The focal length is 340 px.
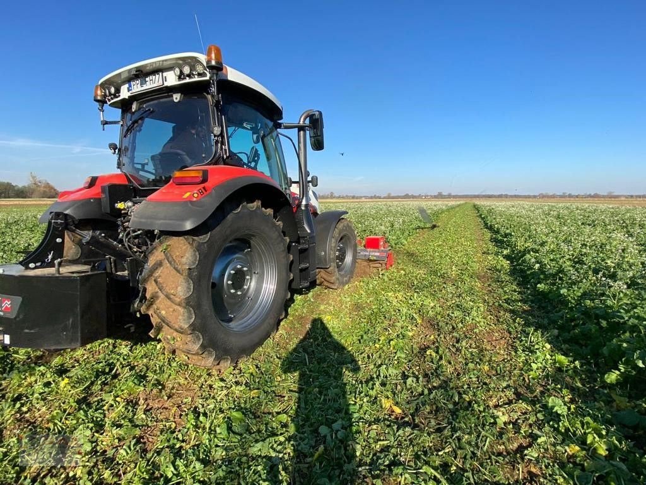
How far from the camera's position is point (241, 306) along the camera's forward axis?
355 centimetres

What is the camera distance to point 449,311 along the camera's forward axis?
15.5 ft

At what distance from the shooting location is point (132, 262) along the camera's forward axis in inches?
115

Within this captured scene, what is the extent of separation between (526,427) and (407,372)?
98cm

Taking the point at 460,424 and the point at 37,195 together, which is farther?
the point at 37,195

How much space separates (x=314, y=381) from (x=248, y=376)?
0.59 meters

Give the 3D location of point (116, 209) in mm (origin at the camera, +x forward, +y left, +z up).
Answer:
(3576, 2177, 342)

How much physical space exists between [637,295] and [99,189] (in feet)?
21.6

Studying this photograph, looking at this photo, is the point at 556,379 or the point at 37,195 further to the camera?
the point at 37,195

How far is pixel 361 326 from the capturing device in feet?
13.8

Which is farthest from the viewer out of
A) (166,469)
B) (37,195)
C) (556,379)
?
(37,195)

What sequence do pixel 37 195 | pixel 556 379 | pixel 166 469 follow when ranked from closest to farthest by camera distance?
pixel 166 469 → pixel 556 379 → pixel 37 195

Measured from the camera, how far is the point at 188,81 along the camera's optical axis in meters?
3.15

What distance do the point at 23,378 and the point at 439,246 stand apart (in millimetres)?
9897

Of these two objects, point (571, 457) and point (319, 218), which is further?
point (319, 218)

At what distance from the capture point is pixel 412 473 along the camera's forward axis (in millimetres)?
2002

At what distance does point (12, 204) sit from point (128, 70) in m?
58.4

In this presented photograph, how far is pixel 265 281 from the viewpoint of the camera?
3.70 meters

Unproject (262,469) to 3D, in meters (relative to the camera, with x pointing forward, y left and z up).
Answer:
(2.04, 0.36, -1.36)

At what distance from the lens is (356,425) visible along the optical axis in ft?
7.94

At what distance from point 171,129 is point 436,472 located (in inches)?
148

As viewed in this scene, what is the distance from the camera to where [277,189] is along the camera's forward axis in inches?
140

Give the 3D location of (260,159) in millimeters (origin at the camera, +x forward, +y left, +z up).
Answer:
(4199, 777, 1026)
